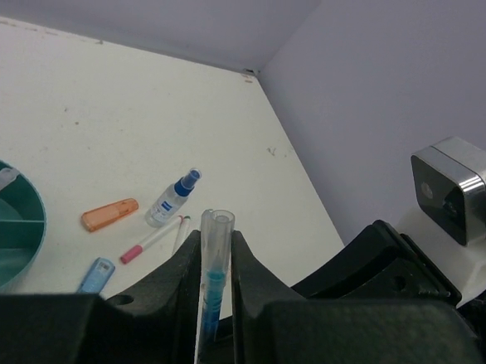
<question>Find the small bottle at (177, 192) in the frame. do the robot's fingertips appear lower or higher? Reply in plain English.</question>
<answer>In the frame, the robot's fingertips appear lower than the small bottle at (177, 192).</answer>
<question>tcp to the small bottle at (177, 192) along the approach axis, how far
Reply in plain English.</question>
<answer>Estimated 21.3 cm.</answer>
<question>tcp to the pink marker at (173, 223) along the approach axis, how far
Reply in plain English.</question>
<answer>Estimated 23.1 cm.</answer>
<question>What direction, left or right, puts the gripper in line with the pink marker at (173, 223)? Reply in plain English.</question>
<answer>Left.</answer>
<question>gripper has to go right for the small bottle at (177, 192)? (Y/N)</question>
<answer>N</answer>
